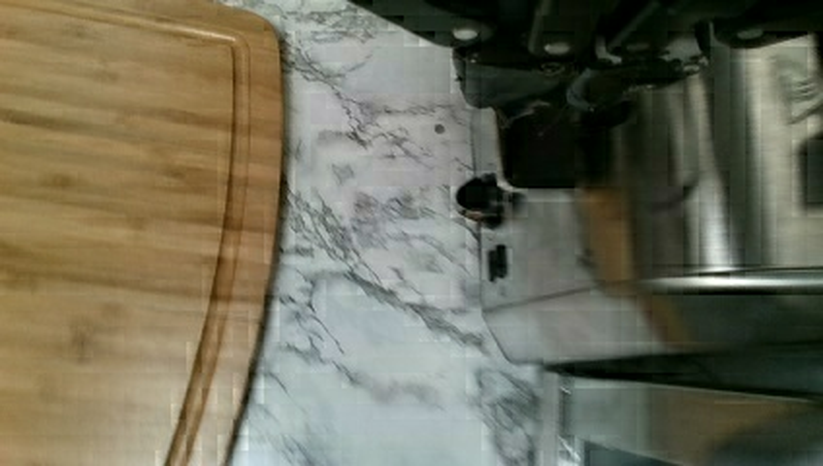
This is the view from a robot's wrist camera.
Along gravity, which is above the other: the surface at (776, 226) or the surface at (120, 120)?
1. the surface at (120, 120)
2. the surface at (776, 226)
2
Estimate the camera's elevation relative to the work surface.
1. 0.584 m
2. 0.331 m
2
